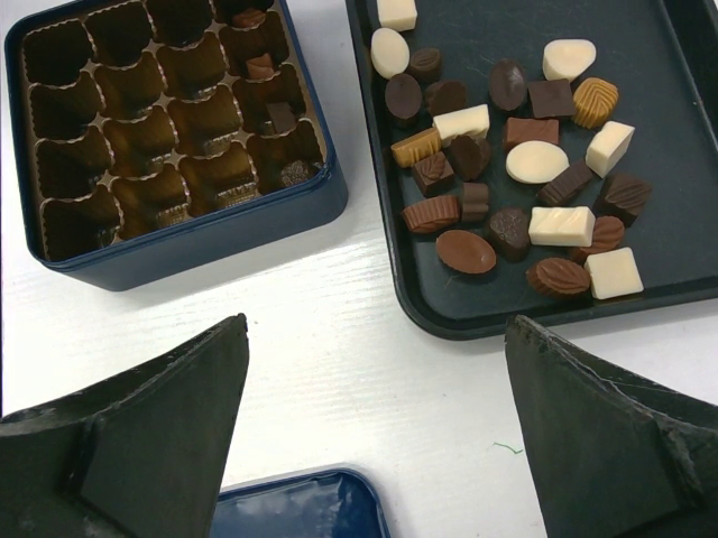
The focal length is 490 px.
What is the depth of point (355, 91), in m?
0.351
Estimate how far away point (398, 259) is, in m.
0.290
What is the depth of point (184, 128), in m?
0.315
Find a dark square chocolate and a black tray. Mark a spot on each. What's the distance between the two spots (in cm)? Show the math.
Dark square chocolate: at (552, 100), depth ~ 31.7 cm
Black tray: at (714, 240), depth ~ 30.3 cm
Gap across the image ~ 13.4 cm
Depth gap = 31.7 - 30.3 = 1.4 cm
Total distance = sqrt(gap across the image**2 + depth gap**2) = sqrt(13.4**2 + 1.4**2) = 13.5 cm
